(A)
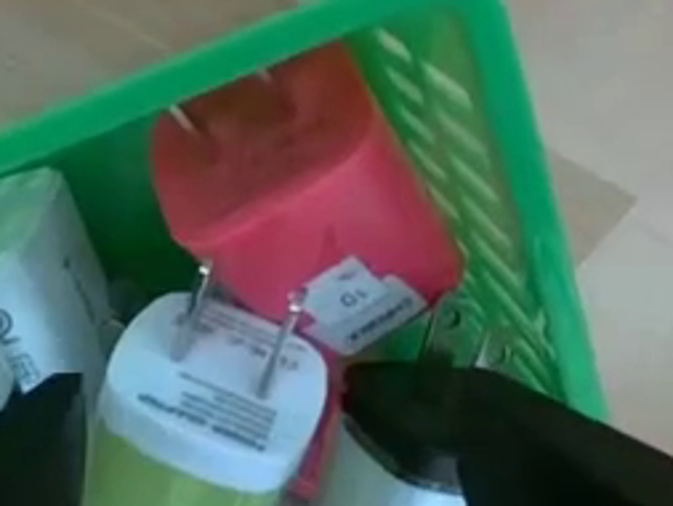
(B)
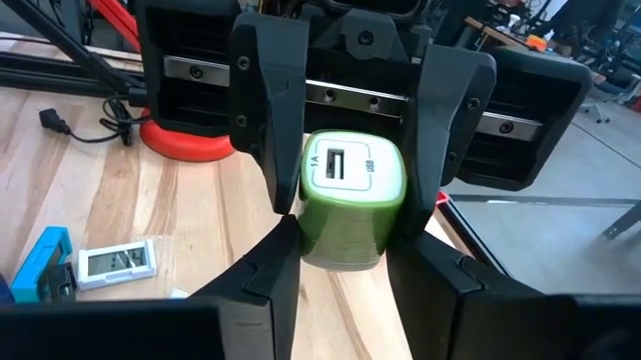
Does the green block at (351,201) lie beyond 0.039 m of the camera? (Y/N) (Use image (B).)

Y

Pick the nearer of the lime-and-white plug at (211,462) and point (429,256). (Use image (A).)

The lime-and-white plug at (211,462)

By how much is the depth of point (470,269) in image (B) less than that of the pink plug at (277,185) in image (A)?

0.050 m

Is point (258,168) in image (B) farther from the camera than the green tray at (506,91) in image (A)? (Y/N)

Y

